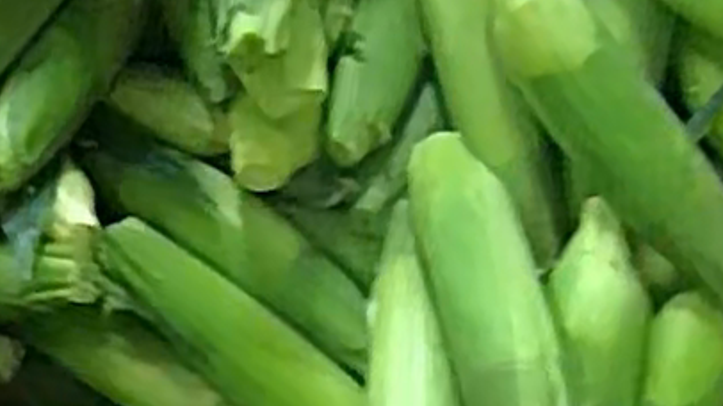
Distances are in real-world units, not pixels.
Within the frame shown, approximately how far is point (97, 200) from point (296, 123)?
0.14m

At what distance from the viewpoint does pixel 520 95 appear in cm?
73.3

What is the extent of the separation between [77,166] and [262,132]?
12.3 centimetres

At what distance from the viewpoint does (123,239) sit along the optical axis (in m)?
0.71

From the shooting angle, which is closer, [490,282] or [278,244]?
[490,282]

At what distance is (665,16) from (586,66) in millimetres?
73

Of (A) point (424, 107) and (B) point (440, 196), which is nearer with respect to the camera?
(B) point (440, 196)

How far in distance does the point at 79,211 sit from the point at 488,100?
9.85 inches

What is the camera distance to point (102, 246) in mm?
704

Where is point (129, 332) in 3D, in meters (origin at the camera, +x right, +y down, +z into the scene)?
(-0.138, 0.077, 0.738)

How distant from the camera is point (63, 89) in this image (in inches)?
28.83

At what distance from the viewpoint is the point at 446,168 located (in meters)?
0.72

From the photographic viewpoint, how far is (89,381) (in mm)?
750

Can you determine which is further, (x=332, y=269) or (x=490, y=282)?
(x=332, y=269)

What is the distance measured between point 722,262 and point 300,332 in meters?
0.23

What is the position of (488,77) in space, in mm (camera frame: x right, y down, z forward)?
(74, -73, 746)

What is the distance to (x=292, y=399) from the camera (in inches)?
27.35

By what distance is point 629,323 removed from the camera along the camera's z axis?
685mm

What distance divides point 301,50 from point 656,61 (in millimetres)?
212

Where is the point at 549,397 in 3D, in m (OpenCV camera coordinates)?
(0.090, 0.094, 0.614)

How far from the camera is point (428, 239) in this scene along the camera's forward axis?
2.294 ft
